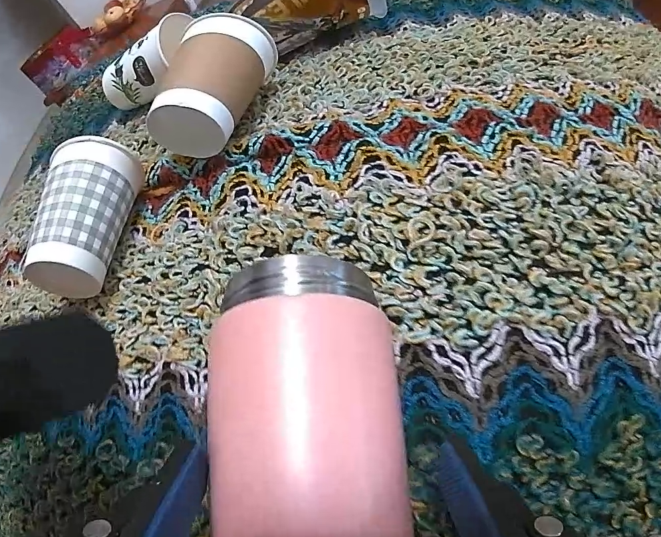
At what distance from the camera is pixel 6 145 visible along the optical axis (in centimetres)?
176.1

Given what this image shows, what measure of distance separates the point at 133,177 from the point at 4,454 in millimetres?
217

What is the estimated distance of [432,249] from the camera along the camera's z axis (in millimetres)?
179

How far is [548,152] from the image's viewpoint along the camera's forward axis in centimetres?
18.9

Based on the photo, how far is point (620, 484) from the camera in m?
0.11

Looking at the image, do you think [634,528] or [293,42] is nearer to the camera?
[634,528]

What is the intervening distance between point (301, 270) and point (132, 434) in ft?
0.44

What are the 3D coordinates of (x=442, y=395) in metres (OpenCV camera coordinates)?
(0.044, 0.048, 0.149)

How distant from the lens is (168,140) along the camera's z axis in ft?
0.77

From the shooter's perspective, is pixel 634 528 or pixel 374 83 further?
pixel 374 83

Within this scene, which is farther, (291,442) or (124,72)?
(124,72)

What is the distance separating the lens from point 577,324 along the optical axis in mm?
145

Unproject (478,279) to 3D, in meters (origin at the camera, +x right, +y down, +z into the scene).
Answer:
(0.062, 0.003, 0.166)

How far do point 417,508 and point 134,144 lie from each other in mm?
314

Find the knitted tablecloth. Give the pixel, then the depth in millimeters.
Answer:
(550,241), 165 millimeters

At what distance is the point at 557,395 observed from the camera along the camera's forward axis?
5.33 inches

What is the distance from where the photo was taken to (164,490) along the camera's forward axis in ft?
0.26

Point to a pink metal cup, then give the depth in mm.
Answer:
[311, 454], 95 mm

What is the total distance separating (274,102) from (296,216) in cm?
10.9
